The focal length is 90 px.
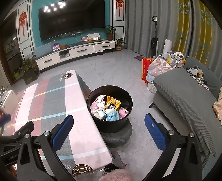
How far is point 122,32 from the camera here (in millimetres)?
2164

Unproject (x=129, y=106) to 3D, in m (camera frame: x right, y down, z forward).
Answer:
(0.100, 0.081, 0.436)

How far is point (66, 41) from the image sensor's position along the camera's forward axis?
1.629 m

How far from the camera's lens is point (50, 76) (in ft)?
4.591

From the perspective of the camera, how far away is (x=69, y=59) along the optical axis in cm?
181.9

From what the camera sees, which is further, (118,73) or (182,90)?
(118,73)

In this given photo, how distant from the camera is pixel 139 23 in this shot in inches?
64.95

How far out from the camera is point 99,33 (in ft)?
6.301

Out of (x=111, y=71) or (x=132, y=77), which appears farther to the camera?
(x=111, y=71)

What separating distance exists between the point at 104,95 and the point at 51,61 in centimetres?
177.2

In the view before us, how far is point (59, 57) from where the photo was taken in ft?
5.140

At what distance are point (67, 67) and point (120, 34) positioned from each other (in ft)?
6.014

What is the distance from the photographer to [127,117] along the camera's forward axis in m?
0.364

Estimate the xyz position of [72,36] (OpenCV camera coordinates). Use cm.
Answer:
(-90.8, -132.5, 163.6)

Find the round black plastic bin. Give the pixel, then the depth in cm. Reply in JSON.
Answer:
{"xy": [109, 110], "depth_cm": 40.1}

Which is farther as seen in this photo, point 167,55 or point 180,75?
point 167,55

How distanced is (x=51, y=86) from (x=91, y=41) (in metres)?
1.752

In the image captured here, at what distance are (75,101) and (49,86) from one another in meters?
0.296
